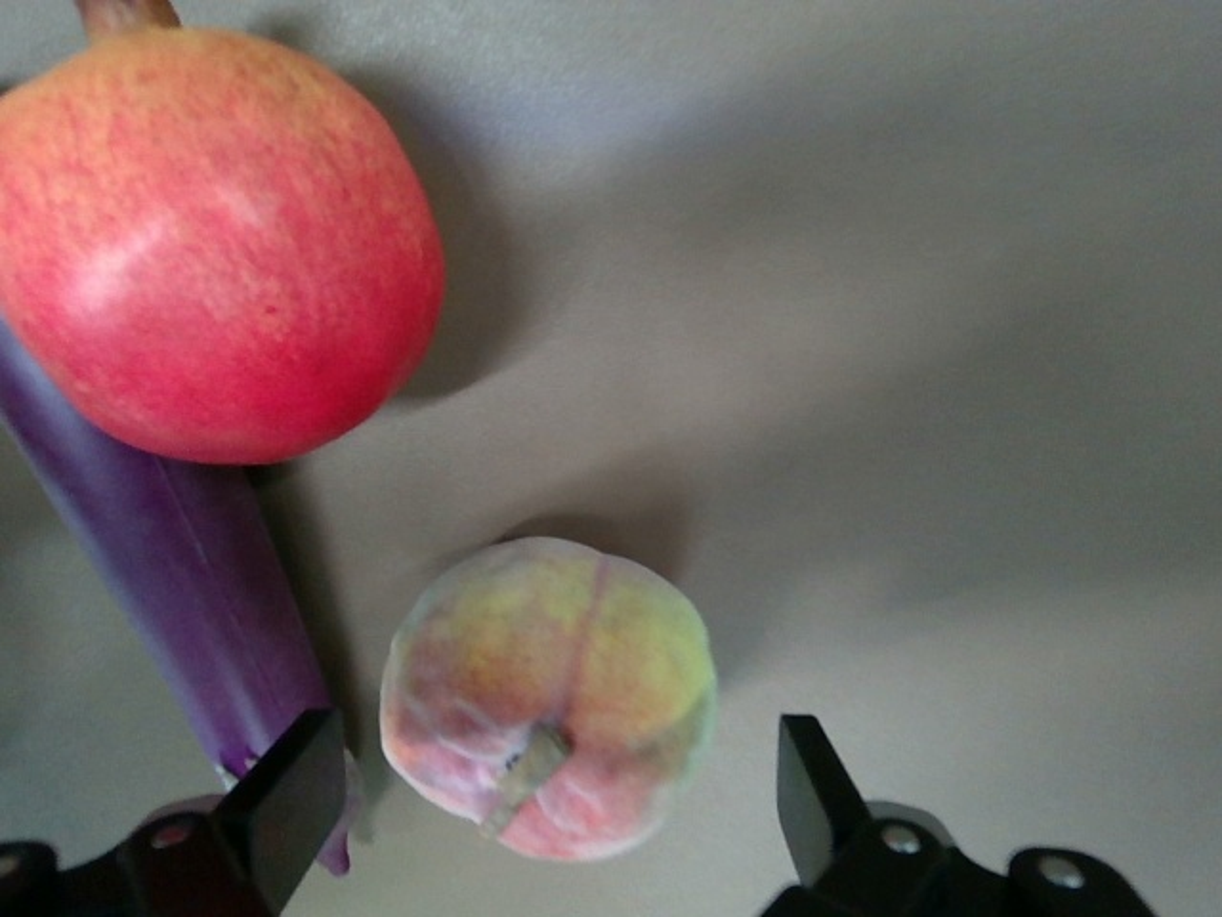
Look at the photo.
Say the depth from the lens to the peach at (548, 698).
Approx. 15.0 cm
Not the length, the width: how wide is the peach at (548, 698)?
Approx. 7.1 cm
